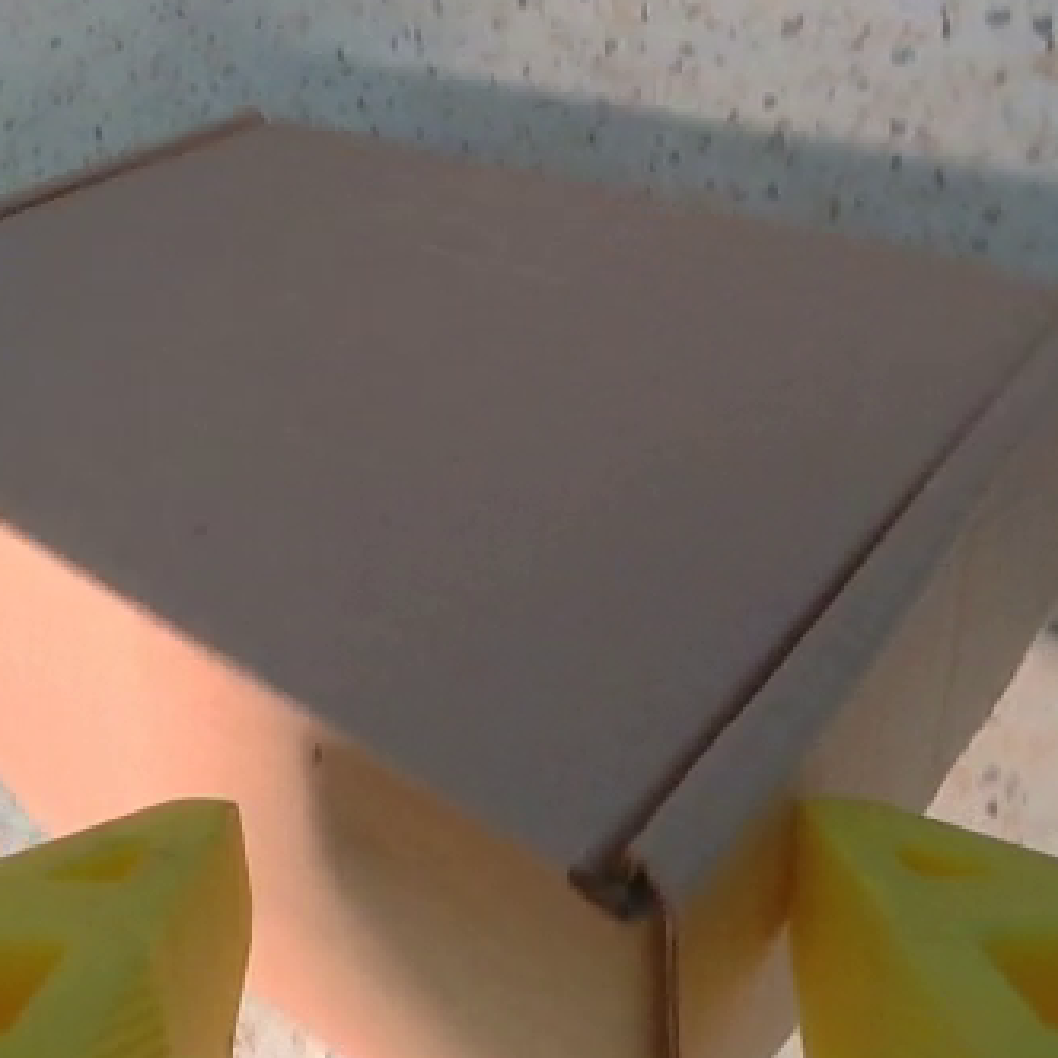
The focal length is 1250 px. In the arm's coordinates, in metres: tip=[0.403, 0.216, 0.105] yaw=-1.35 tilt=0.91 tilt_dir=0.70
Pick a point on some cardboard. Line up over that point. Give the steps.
Cardboard: pixel (492, 527)
Where the gripper would land: (510, 861)
Error right in the image ~ -0.004 m
Error up in the image ~ 0.027 m
Image right, in the arm's axes = (cos(yaw), sin(yaw)) = (cos(-1.35), sin(-1.35)) = (0.219, -0.976)
Image up, in the arm's axes = (-sin(yaw), cos(yaw)) = (0.976, 0.219)
Move = error right * image right + error up * image up = -0.004 * (0.219, -0.976) + 0.027 * (0.976, 0.219) = (0.025, 0.010) m
Target = tip + move = (0.403, 0.216) + (0.025, 0.010) = (0.428, 0.226) m
Distance to move = sqrt(0.025**2 + 0.010**2) = 0.027 m
Already lined up (within 0.02 m)? 0.027 >= 0.02, so no
